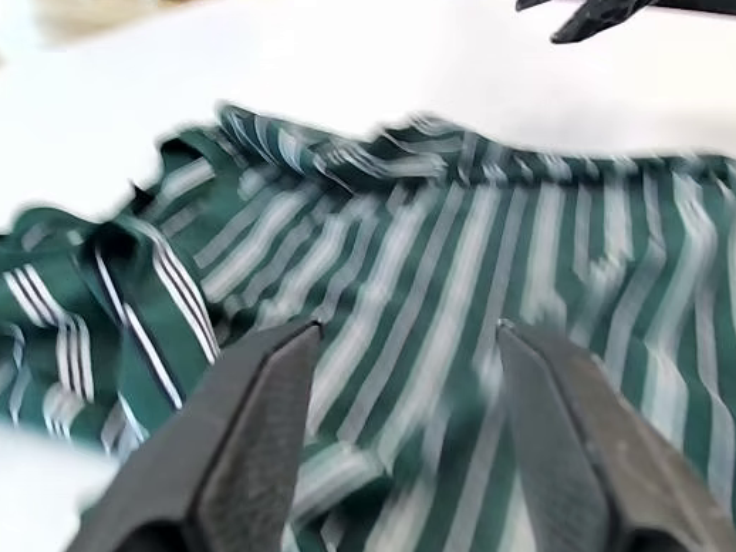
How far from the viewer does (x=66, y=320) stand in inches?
7.33

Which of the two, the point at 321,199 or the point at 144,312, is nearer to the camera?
the point at 144,312

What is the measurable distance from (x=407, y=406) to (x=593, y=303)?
10.2 centimetres

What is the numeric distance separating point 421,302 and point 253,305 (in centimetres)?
8.1

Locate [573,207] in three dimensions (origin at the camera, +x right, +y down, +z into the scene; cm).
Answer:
(12.5, -4.2, 25.6)

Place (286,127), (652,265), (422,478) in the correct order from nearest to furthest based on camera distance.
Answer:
(422,478) → (652,265) → (286,127)

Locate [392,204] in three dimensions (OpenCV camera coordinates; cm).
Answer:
(1.6, -4.4, 26.7)

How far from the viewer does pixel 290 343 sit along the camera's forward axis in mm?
83

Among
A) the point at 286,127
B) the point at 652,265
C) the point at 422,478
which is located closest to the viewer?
the point at 422,478

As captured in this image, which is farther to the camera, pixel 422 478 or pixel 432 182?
pixel 432 182

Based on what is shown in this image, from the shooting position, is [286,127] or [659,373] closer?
[659,373]

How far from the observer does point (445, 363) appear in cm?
18.3

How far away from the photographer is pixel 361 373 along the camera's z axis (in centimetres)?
18.2

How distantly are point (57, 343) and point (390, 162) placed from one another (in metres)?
0.20

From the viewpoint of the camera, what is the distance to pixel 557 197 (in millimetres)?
265

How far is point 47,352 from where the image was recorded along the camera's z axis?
0.606 feet

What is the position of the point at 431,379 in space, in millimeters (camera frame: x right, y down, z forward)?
(27, 43, 178)

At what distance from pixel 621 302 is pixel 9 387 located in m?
0.26

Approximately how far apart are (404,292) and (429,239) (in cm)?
4.5

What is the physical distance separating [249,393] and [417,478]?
0.10 metres

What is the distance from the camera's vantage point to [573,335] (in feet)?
0.61

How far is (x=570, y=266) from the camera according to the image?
0.718 feet

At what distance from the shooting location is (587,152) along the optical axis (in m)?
0.31
